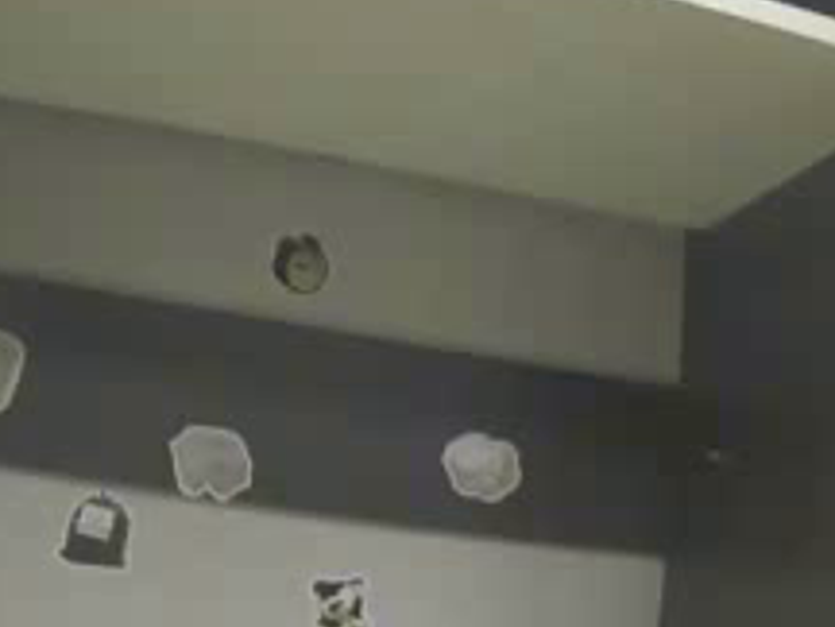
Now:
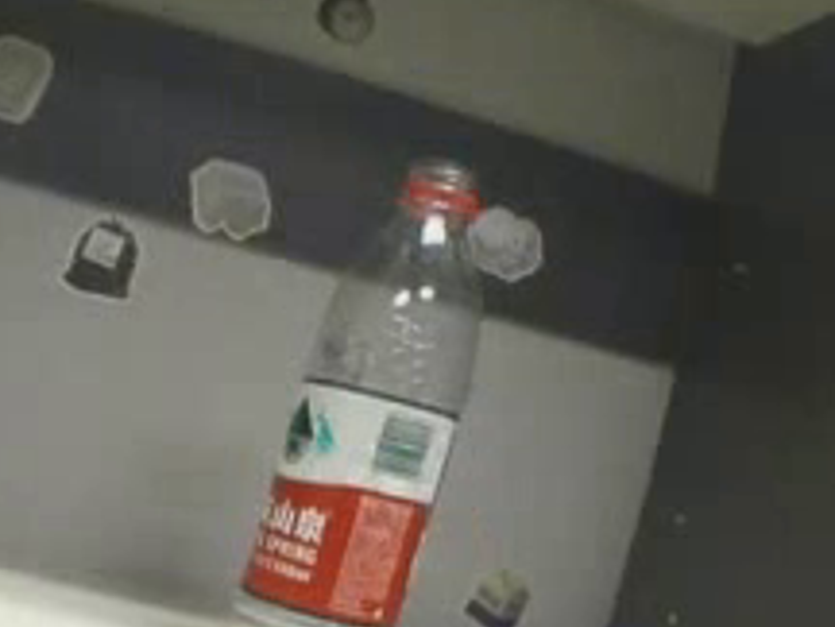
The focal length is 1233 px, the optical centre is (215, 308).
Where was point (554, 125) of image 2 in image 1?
[515, 342]
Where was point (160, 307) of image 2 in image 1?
[156, 570]
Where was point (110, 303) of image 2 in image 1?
[108, 572]
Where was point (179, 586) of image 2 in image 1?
out of view
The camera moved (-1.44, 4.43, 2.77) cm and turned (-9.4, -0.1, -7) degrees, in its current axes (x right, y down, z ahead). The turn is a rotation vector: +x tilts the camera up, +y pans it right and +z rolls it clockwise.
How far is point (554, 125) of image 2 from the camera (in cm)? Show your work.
Same point in image 1: (515, 342)
Lens distortion: too large to triangulate
Depth ≈ 70.7 cm
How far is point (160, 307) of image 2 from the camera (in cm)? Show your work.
Same point in image 1: (156, 570)
Lens distortion: too large to triangulate
Depth ≈ 66.6 cm
